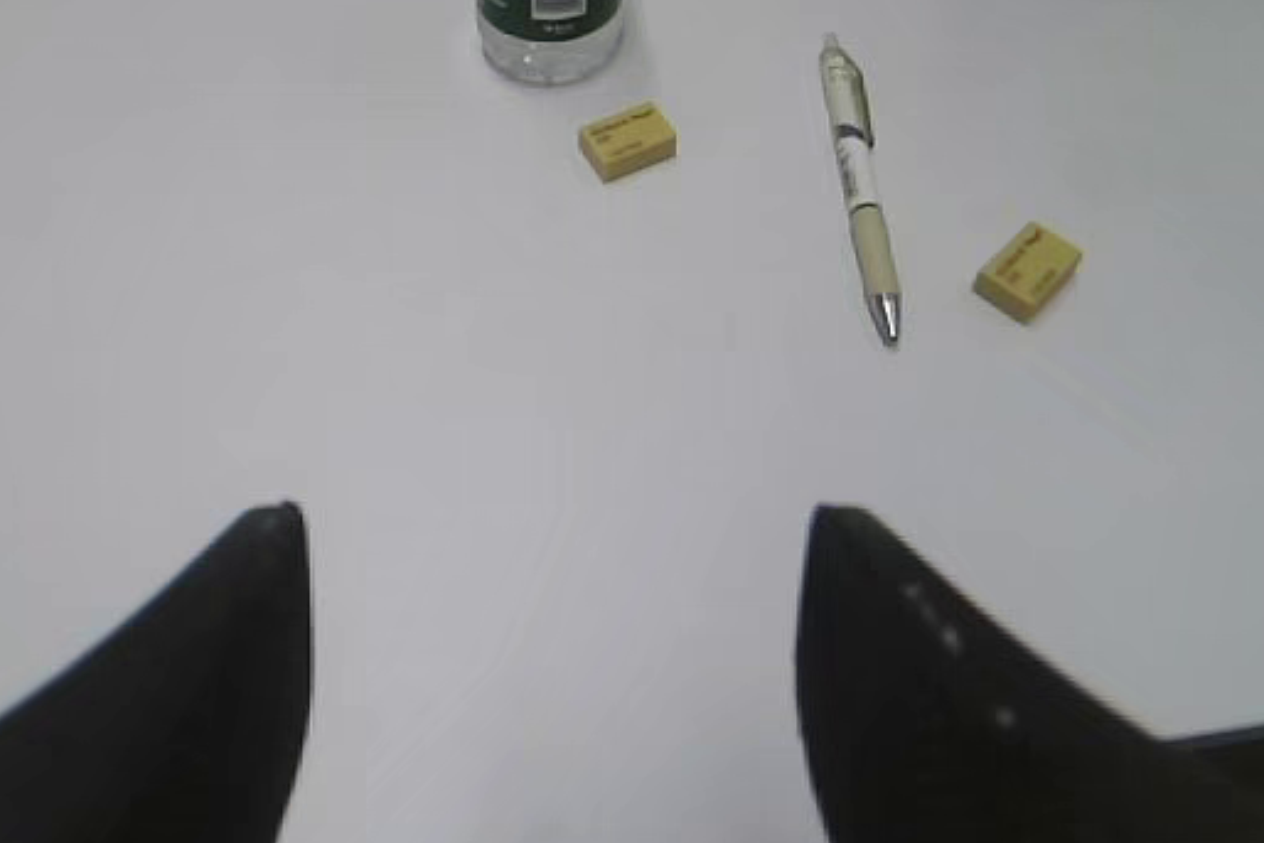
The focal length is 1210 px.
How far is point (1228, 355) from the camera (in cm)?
40.1
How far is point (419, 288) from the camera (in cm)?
42.5
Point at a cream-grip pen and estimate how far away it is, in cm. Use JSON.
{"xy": [837, 72], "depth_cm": 47.4}
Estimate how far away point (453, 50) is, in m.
0.500
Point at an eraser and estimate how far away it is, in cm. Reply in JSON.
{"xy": [1024, 276], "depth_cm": 40.9}
